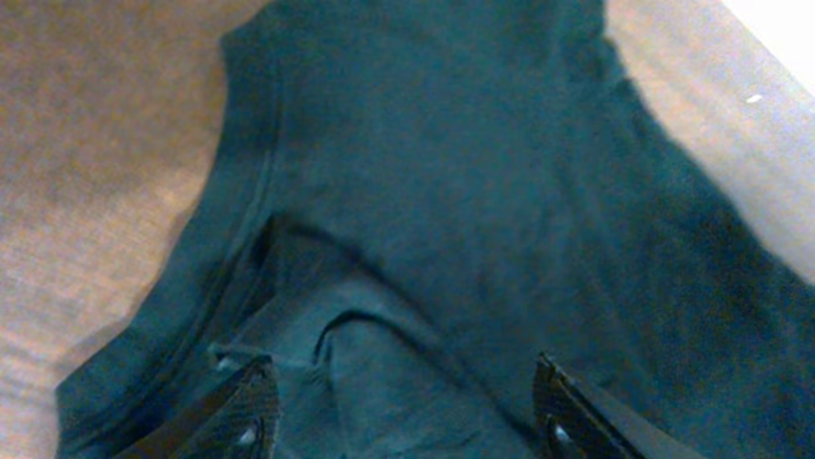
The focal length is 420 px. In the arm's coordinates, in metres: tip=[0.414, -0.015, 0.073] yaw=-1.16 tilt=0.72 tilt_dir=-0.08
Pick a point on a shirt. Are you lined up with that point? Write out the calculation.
Shirt: pixel (382, 166)
Spot straight below the gripper: (328, 342)
Error right in the image ≈ 0.022 m
Error up in the image ≈ 0.079 m
Image right, in the arm's axes = (cos(yaw), sin(yaw)) = (cos(-1.16), sin(-1.16)) = (0.399, -0.917)
Image up, in the arm's axes = (-sin(yaw), cos(yaw)) = (0.917, 0.399)
Move = error right · image right + error up · image up = 0.022 · (0.399, -0.917) + 0.079 · (0.917, 0.399) = (0.081, 0.011) m
Target = tip + move = (0.414, -0.015) + (0.081, 0.011) = (0.495, -0.004) m
Length of the move = √(0.081² + 0.011²) = 0.082 m
Lined up (within 0.02 m)? 0.082 ≥ 0.02, so no
